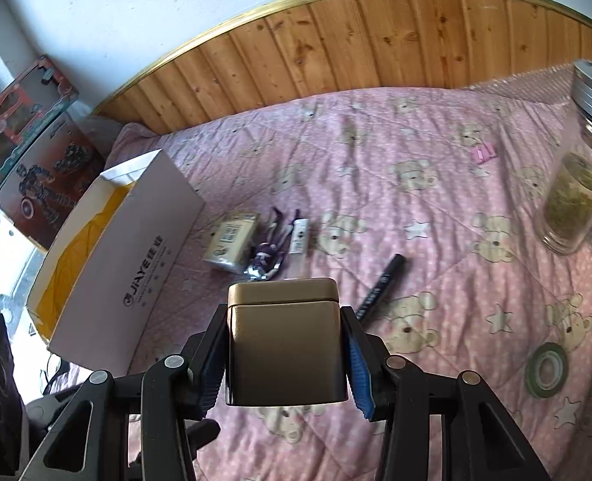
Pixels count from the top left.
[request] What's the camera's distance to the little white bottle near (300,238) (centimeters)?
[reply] 29 cm, roughly.
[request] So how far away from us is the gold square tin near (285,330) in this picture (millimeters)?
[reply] Approximately 97 mm.
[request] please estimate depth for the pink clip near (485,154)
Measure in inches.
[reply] Close to 11 in.
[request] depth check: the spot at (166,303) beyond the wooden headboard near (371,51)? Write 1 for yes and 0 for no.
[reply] 0
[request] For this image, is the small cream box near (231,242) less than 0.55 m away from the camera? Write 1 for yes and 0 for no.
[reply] 1
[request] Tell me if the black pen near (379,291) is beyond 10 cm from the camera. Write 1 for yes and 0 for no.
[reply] 1
